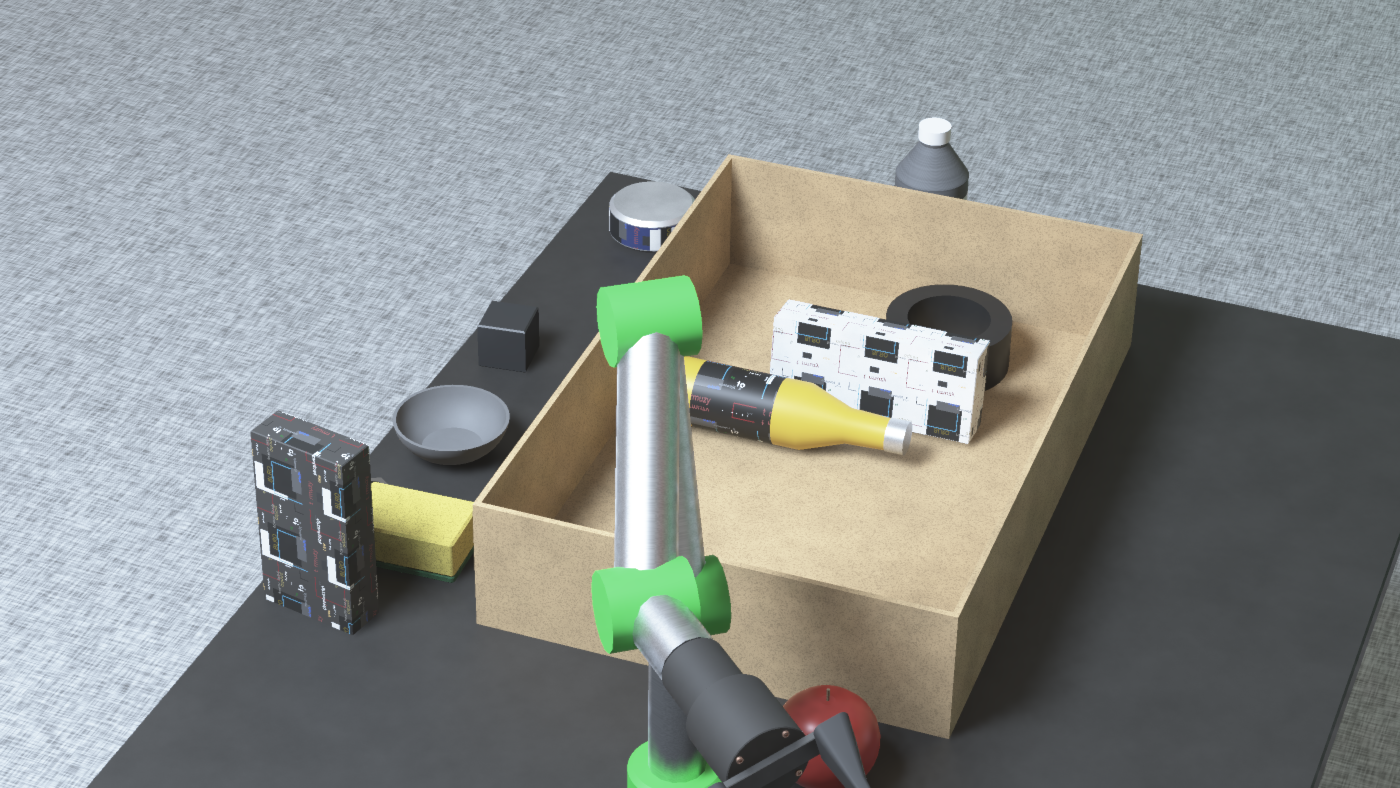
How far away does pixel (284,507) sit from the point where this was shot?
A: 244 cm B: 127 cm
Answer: A
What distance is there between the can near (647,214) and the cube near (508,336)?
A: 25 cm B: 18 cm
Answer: A
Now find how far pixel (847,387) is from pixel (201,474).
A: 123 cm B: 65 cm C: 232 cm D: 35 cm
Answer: A
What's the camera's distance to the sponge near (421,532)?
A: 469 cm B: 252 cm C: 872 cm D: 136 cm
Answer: B
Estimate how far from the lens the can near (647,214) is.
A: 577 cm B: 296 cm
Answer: B
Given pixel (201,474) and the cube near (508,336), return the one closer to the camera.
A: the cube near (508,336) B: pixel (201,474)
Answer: A
